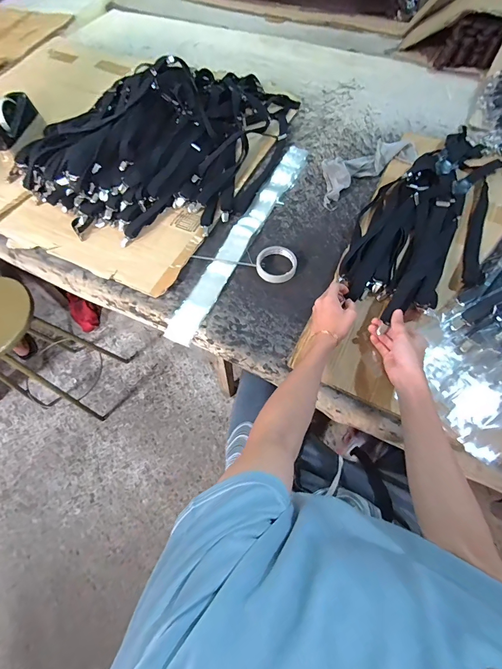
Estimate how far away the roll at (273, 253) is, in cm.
70.9
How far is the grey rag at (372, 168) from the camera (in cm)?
82.8
